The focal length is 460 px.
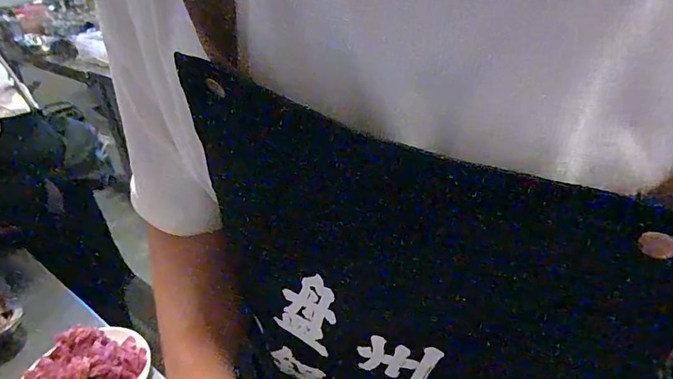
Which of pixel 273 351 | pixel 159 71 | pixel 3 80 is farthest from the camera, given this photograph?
pixel 3 80

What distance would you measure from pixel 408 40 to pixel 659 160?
0.101 meters

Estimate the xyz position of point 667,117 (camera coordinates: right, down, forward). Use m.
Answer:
(0.112, -0.024, 0.159)

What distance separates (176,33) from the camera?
0.787ft

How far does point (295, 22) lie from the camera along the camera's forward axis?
20.4 cm

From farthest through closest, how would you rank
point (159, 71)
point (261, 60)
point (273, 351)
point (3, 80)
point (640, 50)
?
1. point (3, 80)
2. point (273, 351)
3. point (159, 71)
4. point (261, 60)
5. point (640, 50)

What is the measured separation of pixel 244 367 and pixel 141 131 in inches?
6.79

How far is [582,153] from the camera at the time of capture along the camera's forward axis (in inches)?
6.71

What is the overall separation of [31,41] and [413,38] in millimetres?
2398

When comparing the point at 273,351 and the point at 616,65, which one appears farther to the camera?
the point at 273,351

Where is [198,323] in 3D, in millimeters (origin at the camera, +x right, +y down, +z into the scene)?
(-93, 90, 298)

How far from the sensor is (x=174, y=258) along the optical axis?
32.6cm

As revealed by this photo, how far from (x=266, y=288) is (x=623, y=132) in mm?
203

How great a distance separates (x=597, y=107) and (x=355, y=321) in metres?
0.154

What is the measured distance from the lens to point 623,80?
160mm

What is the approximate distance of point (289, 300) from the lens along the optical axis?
0.268m

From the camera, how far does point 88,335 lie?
573mm

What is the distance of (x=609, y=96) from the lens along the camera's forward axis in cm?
16.3

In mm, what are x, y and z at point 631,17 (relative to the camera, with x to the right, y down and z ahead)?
(95, -55, 154)

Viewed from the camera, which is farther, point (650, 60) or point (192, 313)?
point (192, 313)

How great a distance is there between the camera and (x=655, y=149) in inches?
6.42

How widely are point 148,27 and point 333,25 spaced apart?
0.113m
